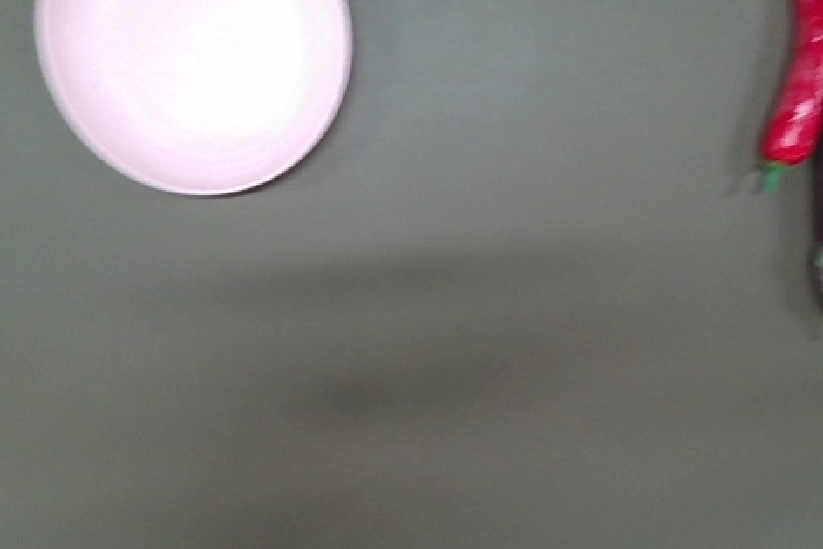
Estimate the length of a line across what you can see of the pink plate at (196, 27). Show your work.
Real size ≈ 20.2 cm
Edges: (37, 45), (351, 45)
Apparent size = 351 − 37 = 314 px
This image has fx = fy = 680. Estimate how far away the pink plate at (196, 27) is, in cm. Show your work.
Depth = focal length × real size ÷ apparent size = 680 × 20.2 ÷ 314 = 43.7 cm
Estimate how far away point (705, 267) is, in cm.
50.9
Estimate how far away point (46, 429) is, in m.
0.518
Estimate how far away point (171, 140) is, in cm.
46.4
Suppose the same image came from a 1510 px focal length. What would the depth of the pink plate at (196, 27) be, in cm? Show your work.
Depth = focal length × real size ÷ apparent size = 1510 × 20.2 ÷ 314 = 97.1 cm
